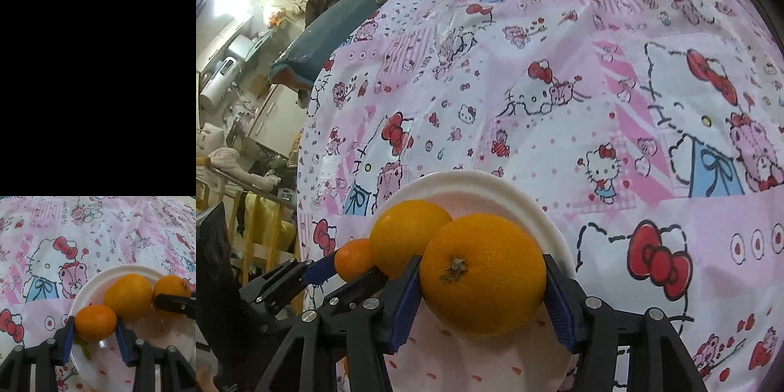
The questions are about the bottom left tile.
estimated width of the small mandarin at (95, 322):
41 mm.
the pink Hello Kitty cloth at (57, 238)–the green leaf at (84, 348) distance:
198 mm.
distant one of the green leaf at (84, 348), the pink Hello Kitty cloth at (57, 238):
The pink Hello Kitty cloth.
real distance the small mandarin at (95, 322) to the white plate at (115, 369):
84 mm.
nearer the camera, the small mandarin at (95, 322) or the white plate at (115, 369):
The small mandarin.
